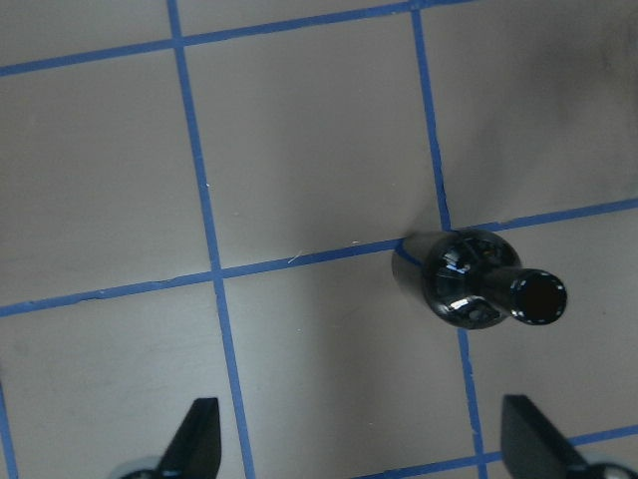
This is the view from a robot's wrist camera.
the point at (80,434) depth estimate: 473 millimetres.
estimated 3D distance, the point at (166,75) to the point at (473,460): 509 millimetres.
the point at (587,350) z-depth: 485 millimetres.
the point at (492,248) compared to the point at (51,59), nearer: The point at (492,248).
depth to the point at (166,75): 467 millimetres.
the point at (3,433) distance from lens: 471 millimetres.
